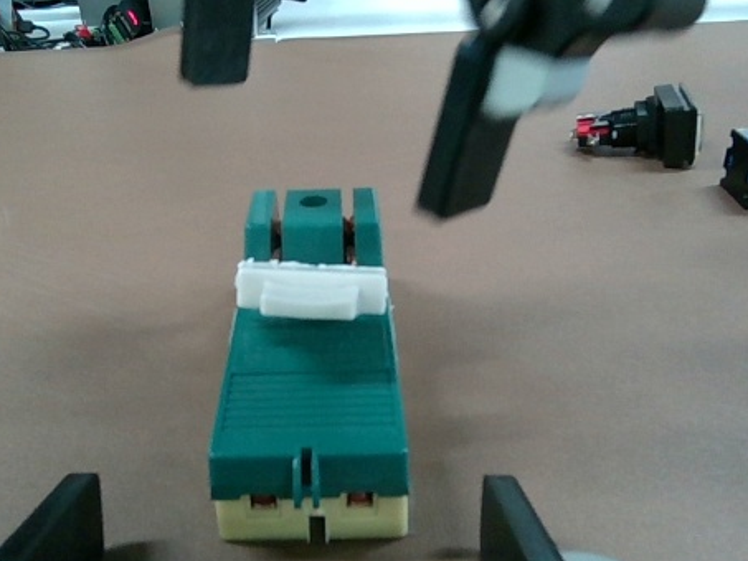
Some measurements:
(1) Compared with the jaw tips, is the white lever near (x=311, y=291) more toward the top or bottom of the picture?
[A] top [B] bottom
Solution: [A] top
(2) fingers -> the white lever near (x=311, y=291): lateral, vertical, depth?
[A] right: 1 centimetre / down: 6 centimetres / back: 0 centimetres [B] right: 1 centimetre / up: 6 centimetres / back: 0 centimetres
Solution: [B] right: 1 centimetre / up: 6 centimetres / back: 0 centimetres
